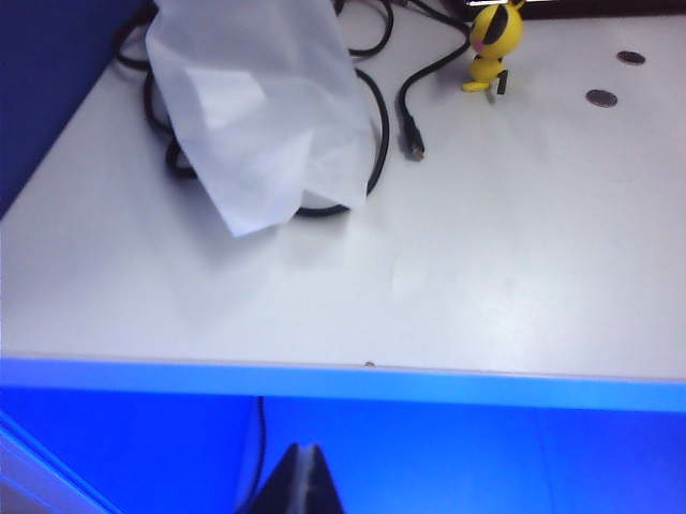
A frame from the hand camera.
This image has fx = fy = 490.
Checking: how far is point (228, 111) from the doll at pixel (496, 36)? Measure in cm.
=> ~15.9 cm
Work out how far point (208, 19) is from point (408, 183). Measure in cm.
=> ~14.5 cm
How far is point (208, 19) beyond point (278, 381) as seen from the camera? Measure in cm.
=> ~9.0 cm
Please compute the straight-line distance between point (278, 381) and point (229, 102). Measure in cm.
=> ~13.6 cm
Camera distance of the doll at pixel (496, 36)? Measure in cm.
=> ~27.8 cm
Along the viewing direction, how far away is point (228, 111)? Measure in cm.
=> ~22.7 cm
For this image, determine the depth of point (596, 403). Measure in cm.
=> ~18.2 cm
